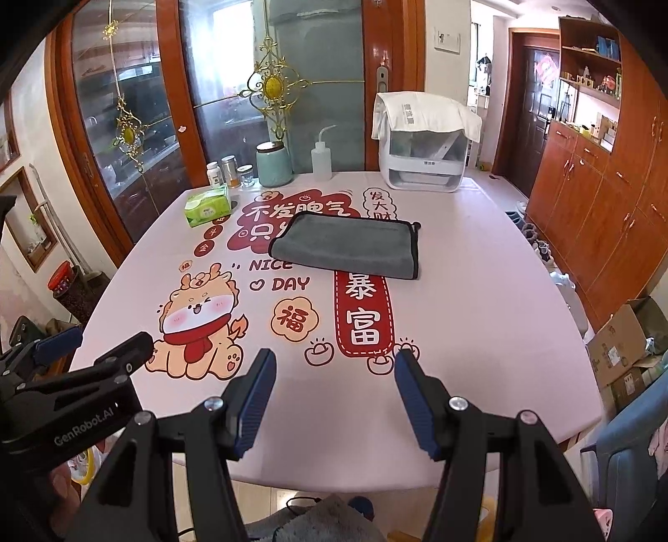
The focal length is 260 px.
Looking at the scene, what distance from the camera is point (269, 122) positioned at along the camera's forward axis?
2.386ft

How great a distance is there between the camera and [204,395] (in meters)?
0.33

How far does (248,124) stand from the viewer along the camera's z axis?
72.9 cm

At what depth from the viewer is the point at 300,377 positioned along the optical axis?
355 mm

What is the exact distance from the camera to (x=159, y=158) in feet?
2.67

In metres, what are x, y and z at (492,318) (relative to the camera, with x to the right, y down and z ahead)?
(0.287, 0.058, 0.401)

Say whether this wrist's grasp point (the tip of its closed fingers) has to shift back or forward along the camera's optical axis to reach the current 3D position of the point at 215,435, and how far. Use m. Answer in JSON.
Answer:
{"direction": "back", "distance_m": 0.063}

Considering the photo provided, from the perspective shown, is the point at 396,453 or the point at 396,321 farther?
the point at 396,321

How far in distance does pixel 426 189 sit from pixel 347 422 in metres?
0.69

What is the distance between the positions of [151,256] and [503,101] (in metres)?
3.74

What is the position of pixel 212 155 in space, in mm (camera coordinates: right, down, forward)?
(-469, -503, 801)

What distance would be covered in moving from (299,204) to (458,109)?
0.54 metres

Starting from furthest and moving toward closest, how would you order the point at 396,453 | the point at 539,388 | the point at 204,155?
the point at 204,155 → the point at 539,388 → the point at 396,453

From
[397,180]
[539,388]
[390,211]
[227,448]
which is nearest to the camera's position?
[227,448]

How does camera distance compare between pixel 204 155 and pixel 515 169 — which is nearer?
pixel 204 155

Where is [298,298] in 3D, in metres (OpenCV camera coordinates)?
(-0.066, 0.021, 0.456)

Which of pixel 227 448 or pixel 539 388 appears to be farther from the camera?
pixel 539 388

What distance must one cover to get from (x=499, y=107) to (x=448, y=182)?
2965mm

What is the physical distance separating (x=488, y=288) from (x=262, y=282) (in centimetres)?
45.3

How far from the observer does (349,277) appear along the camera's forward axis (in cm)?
48.5

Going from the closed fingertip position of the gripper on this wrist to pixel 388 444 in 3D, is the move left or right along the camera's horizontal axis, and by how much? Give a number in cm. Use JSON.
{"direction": "right", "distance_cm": 6.8}

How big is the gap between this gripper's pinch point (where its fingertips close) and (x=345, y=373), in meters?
0.24

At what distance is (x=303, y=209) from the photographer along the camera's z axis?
26.17 inches

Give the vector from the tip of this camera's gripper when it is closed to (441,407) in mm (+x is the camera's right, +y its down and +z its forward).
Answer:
(37, 7, -50)

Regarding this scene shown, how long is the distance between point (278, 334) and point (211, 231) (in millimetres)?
403

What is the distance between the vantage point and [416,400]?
9.1 cm

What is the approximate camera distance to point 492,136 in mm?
2468
